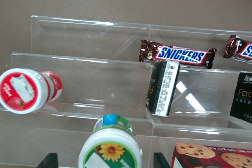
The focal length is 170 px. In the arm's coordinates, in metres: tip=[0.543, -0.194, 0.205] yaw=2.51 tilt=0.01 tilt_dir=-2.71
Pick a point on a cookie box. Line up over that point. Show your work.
Cookie box: at (211, 165)
Where the gripper would land: (106, 155)
Error right in the image ~ 0.108 m
Error up in the image ~ -0.020 m
Image right, in the arm's axes = (cos(yaw), sin(yaw)) = (cos(2.51), sin(2.51)) = (-0.807, 0.590)
Image up, in the arm's axes = (-sin(yaw), cos(yaw)) = (-0.590, -0.807)
Move = error right * image right + error up * image up = 0.108 * (-0.807, 0.590) + (-0.020) * (-0.590, -0.807) = (-0.075, 0.080) m
New position = tip + move = (0.543, -0.194) + (-0.075, 0.080) = (0.468, -0.114) m
Distance to move = sqrt((-0.075)**2 + 0.080**2) = 0.110 m
Lined up before moving (within 0.02 m)? 0.110 >= 0.02, so no
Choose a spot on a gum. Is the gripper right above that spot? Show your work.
Gum: at (110, 165)
Where the gripper would land: (106, 155)
Error right in the image ~ 0.004 m
Error up in the image ~ -0.001 m
Image right, in the arm's axes = (cos(yaw), sin(yaw)) = (cos(2.51), sin(2.51)) = (-0.807, 0.590)
Image up, in the arm's axes = (-sin(yaw), cos(yaw)) = (-0.590, -0.807)
Move = error right * image right + error up * image up = 0.004 * (-0.807, 0.590) + (-0.001) * (-0.590, -0.807) = (-0.003, 0.003) m
New position = tip + move = (0.543, -0.194) + (-0.003, 0.003) = (0.540, -0.191) m
Distance to move = sqrt((-0.003)**2 + 0.003**2) = 0.004 m
Lined up (within 0.02 m)? 0.004 < 0.02, so yes
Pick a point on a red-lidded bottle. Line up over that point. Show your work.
Red-lidded bottle: at (25, 90)
Where the gripper would land: (106, 155)
Error right in the image ~ -0.096 m
Error up in the image ~ 0.061 m
Image right, in the arm's axes = (cos(yaw), sin(yaw)) = (cos(2.51), sin(2.51)) = (-0.807, 0.590)
Image up, in the arm's axes = (-sin(yaw), cos(yaw)) = (-0.590, -0.807)
Move = error right * image right + error up * image up = -0.096 * (-0.807, 0.590) + 0.061 * (-0.590, -0.807) = (0.041, -0.106) m
New position = tip + move = (0.543, -0.194) + (0.041, -0.106) = (0.584, -0.300) m
Distance to move = sqrt(0.041**2 + (-0.106)**2) = 0.114 m
Lined up before moving (within 0.02 m)? 0.114 >= 0.02, so no
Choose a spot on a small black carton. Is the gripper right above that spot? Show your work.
Small black carton: at (163, 87)
Where the gripper would land: (106, 155)
Error right in the image ~ 0.073 m
Error up in the image ~ 0.057 m
Image right, in the arm's axes = (cos(yaw), sin(yaw)) = (cos(2.51), sin(2.51)) = (-0.807, 0.590)
Image up, in the arm's axes = (-sin(yaw), cos(yaw)) = (-0.590, -0.807)
Move = error right * image right + error up * image up = 0.073 * (-0.807, 0.590) + 0.057 * (-0.590, -0.807) = (-0.093, -0.003) m
New position = tip + move = (0.543, -0.194) + (-0.093, -0.003) = (0.450, -0.197) m
Distance to move = sqrt((-0.093)**2 + (-0.003)**2) = 0.093 m
Lined up (within 0.02 m)? 0.093 >= 0.02, so no
